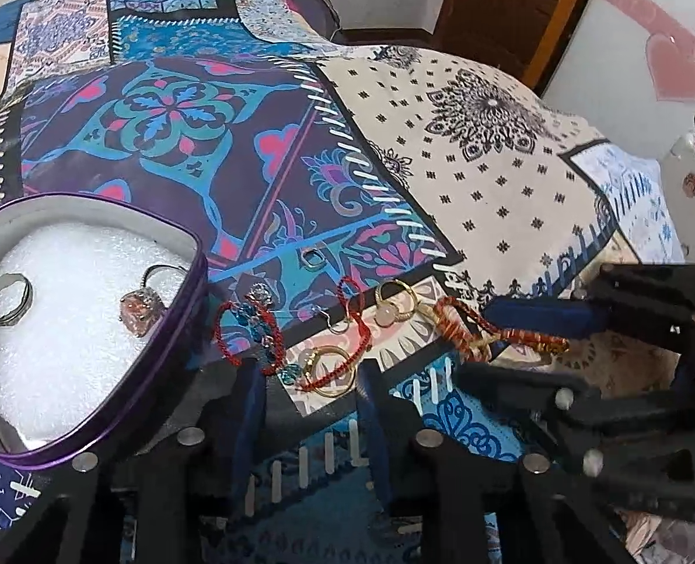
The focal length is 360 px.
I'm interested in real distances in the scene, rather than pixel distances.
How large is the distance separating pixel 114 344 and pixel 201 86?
168mm

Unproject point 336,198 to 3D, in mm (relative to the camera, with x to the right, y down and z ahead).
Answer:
(-5, -44, 184)

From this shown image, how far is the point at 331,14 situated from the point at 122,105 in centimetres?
144.7

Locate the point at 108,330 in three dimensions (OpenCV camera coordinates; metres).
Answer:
(-0.076, 0.016, 0.096)

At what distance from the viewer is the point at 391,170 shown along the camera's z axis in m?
0.209

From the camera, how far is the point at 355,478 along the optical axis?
0.354ft

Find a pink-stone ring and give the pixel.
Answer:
(140,307)

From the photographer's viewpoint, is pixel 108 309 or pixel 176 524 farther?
pixel 108 309

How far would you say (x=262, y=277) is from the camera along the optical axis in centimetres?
14.9

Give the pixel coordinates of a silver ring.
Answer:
(10, 302)

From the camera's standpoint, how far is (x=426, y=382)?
5.34 inches

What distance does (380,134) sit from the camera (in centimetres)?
22.0

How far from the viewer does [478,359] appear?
151 millimetres

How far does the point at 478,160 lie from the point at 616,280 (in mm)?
119

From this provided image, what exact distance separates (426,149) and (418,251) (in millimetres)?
91

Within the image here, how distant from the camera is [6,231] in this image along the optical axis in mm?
94

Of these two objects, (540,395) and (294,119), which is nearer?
(540,395)

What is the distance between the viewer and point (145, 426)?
98 millimetres

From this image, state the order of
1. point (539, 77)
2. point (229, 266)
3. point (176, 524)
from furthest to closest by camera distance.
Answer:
point (539, 77) → point (229, 266) → point (176, 524)

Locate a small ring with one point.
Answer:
(311,259)

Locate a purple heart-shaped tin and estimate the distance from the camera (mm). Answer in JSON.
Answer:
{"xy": [157, 353], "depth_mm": 94}
